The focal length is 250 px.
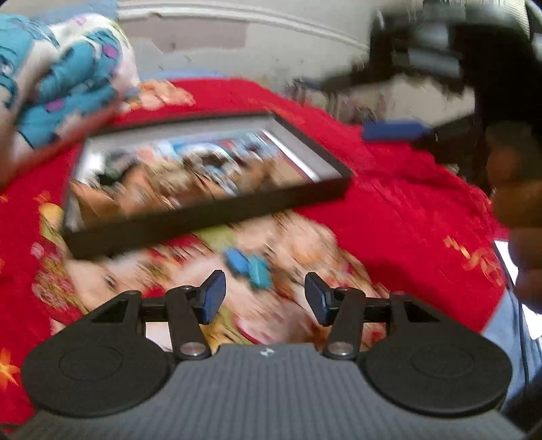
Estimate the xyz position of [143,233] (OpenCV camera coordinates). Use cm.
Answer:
(-10.8, 1.6, 20.2)

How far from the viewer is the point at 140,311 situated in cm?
7.9

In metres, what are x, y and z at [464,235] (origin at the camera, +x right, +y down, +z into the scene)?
(0.271, 0.027, 0.267)

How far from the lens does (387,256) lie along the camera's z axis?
23.7 cm

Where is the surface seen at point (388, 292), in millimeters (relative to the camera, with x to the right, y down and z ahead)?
(108, 69, 199)

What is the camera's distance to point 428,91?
2.088 metres

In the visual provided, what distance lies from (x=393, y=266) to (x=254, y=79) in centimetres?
146.3

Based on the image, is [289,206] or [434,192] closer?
[289,206]

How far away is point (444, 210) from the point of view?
316 millimetres

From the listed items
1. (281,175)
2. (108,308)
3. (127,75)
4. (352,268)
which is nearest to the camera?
(108,308)

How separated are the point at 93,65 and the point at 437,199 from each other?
24.72 inches

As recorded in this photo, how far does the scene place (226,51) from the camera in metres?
1.160

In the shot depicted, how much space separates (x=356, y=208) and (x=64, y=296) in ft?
1.068

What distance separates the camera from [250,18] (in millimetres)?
1101

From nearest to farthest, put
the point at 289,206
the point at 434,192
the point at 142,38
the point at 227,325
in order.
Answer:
the point at 227,325 → the point at 289,206 → the point at 434,192 → the point at 142,38

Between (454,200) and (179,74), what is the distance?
3.333 feet

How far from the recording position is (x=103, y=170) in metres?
0.280

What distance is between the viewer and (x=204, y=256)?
0.708ft

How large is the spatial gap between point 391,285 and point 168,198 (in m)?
0.233

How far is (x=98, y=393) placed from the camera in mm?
35

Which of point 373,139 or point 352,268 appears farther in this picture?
point 352,268

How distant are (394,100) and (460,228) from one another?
284.7 centimetres

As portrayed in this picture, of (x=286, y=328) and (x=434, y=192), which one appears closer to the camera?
(x=286, y=328)
